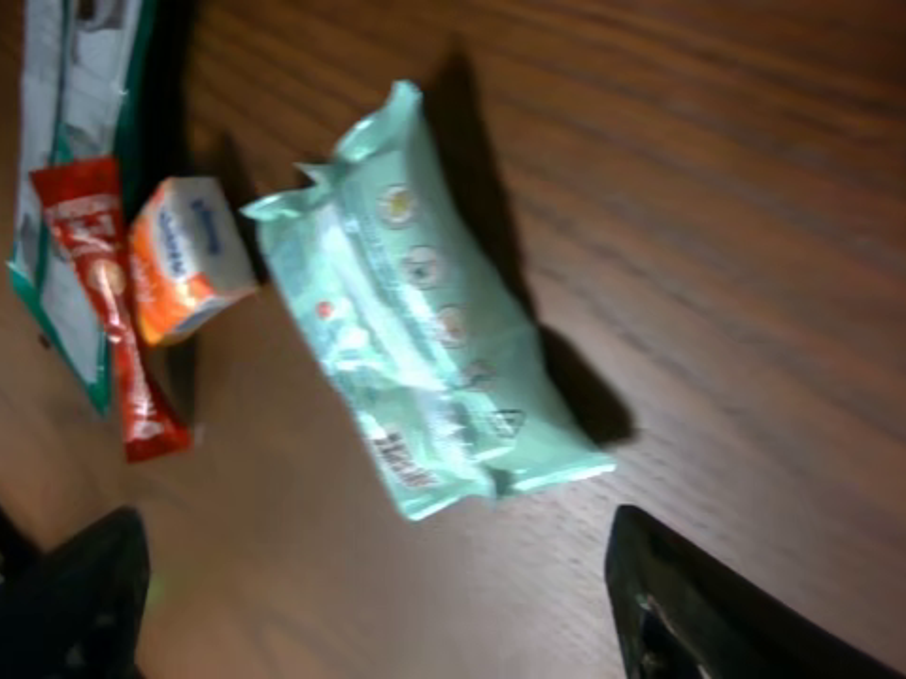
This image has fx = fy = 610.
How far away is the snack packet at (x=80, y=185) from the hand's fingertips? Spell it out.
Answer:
twenty-two centimetres
